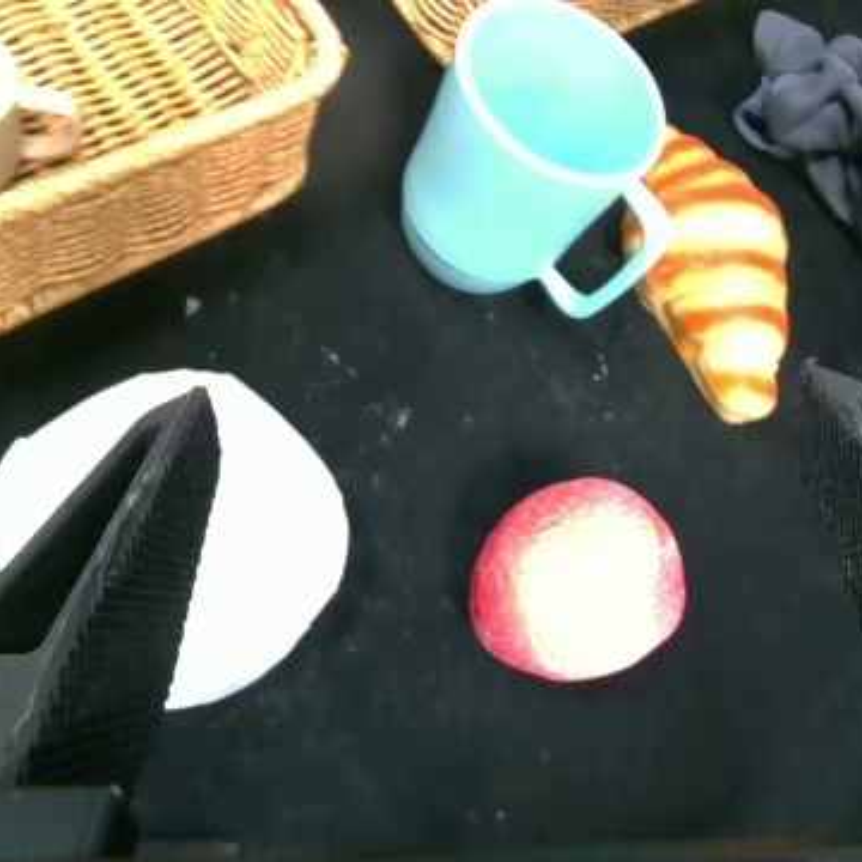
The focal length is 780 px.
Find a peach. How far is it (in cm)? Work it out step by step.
Position in the image: (580, 578)
Endpoints: (470, 579), (686, 579)
Size in the image = 686 - 470 = 216 px
Actual size ≈ 7.2 cm
Depth = focal length * actual size / size in the image = 780 * 7.2 / 216 = 26.0 cm
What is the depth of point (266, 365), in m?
0.291
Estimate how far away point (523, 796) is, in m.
0.268
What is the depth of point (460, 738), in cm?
26.8
